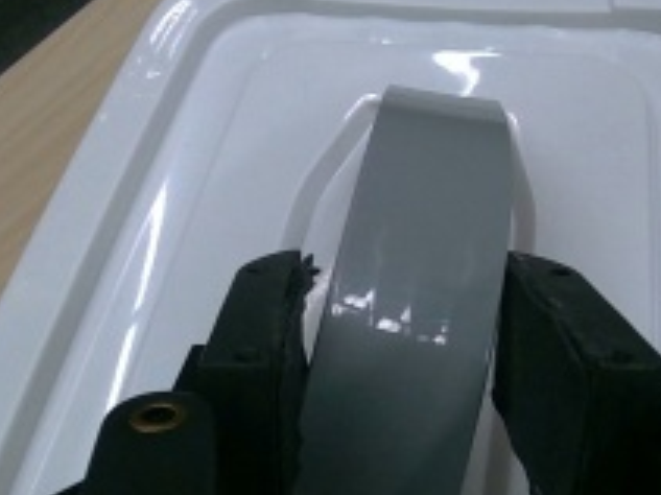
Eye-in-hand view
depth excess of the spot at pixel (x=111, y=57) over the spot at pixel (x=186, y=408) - 31.6 cm
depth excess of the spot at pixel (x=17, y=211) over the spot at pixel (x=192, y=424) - 27.1 cm
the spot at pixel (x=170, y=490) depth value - 6.0 cm
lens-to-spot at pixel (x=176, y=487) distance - 6.1 cm
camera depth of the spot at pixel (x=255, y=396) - 7.7 cm
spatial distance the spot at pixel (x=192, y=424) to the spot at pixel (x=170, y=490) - 1.0 cm
